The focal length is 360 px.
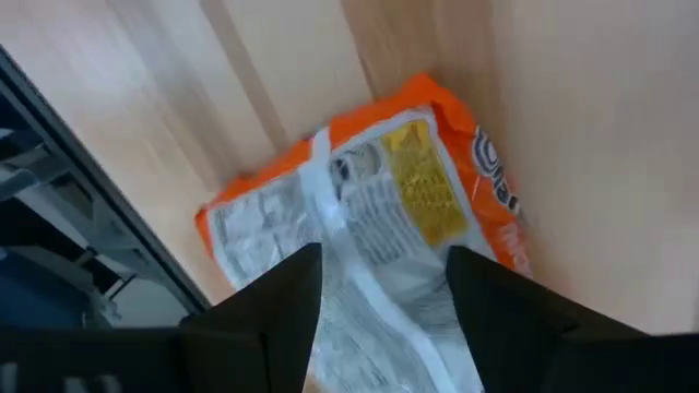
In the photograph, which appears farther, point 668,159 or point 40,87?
point 40,87

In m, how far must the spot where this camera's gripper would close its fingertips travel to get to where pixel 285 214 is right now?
0.04

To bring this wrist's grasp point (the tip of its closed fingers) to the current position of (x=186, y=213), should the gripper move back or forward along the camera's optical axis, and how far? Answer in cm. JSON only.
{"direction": "forward", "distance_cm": 2.5}

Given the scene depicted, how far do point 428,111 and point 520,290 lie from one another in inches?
1.80

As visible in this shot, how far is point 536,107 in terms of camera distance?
0.265ft

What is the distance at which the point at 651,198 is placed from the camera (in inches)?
3.33

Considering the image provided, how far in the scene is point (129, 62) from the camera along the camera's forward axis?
105 mm

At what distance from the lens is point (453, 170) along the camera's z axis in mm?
93

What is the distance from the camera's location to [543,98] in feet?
0.26

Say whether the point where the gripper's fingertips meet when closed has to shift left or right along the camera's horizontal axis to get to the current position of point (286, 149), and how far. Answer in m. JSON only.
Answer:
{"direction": "left", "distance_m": 0.031}

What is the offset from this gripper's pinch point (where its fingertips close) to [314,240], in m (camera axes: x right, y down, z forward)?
(-0.024, -0.005, 0.002)

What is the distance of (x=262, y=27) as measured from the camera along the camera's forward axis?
88mm

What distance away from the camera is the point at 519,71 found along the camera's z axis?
78 mm

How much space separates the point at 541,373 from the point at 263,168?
0.09m

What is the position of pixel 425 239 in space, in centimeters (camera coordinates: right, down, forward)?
(2.0, 1.3, 10.4)

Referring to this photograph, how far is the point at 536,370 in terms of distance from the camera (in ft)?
0.21

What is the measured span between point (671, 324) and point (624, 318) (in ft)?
0.04

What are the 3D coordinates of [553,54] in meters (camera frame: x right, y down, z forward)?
(0.042, -0.030, 0.074)

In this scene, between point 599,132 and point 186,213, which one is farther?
point 186,213

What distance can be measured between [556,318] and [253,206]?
0.09 m

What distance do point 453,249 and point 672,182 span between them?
0.05m

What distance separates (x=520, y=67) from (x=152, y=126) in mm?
110

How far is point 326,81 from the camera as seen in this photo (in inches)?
3.60

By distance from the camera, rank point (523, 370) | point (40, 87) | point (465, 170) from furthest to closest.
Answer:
point (40, 87) → point (465, 170) → point (523, 370)

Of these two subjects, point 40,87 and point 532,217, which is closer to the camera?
point 532,217

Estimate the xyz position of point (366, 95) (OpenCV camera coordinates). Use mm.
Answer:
(3, -26, 90)

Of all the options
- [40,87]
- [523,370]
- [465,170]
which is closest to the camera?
[523,370]
